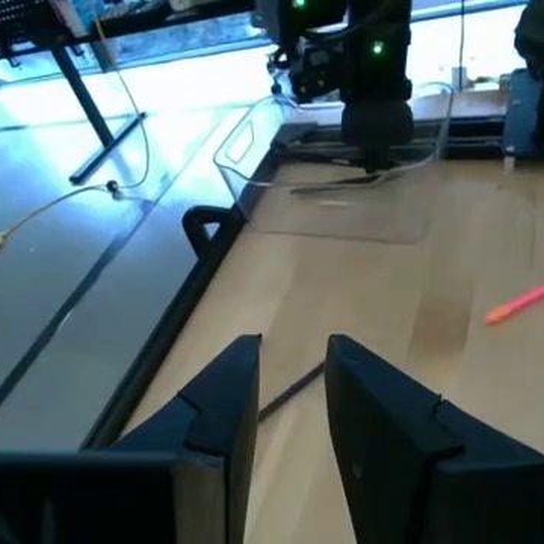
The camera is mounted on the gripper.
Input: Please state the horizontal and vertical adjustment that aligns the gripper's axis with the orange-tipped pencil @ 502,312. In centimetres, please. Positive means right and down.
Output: 21.7, 12.5
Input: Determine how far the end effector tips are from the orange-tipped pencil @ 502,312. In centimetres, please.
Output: 39.6
